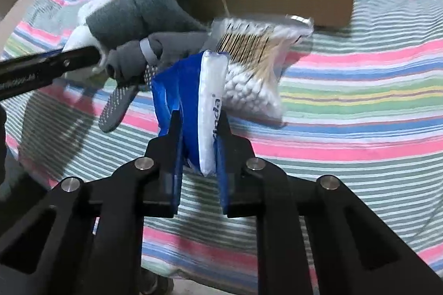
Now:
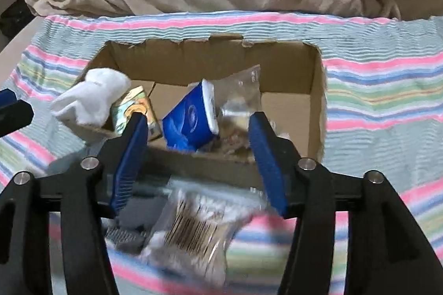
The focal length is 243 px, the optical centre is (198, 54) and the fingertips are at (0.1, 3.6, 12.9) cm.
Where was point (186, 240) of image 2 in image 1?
[237, 53]
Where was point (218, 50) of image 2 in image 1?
out of view
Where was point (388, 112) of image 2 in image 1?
out of view
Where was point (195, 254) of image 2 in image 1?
[248, 68]
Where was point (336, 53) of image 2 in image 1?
out of view
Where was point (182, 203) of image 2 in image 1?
[229, 26]
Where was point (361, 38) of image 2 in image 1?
out of view
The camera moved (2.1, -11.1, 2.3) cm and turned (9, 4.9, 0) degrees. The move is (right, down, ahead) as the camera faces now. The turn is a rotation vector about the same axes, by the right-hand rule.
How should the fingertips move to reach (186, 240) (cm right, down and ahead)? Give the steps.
In image 1: (237, 53)
Lens distortion: too large to triangulate
Depth by eye: about 13.9 cm
Right of the camera: about -0.9 cm
Down from the camera: about 13.6 cm
From the fingertips = (right, down, depth) - fingertips = (-0.9, 13.6, 13.9) - (0.1, 3.6, 12.9) = (-1.0, 10.0, 1.0) cm
Would closing now pinch that exact spot? no
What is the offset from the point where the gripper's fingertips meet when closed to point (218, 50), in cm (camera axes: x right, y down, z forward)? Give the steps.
In image 1: out of view, so can't triangulate
Depth by eye: about 25.1 cm
Right of the camera = (x - centre x) * depth / focal length = (218 - 198) * 25.1 / 243 = 2.1 cm
Down from the camera = (y - centre y) * depth / focal length = (50 - 54) * 25.1 / 243 = -0.4 cm
From the fingertips = (right, down, depth) - fingertips = (2.1, -0.4, 25.1) - (0.1, 3.6, 12.9) = (2.0, -4.0, 12.2) cm
Would closing now pinch that exact spot? no
